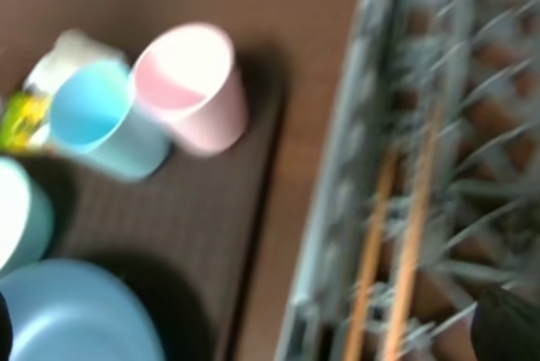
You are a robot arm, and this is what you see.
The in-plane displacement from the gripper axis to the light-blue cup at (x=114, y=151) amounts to 4 inches to the left and 3 inches down.
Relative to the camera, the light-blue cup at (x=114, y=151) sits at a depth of 14 inches.
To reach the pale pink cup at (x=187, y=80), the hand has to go left.
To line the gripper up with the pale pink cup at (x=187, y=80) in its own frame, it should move 2 inches to the left and 1 inch down.
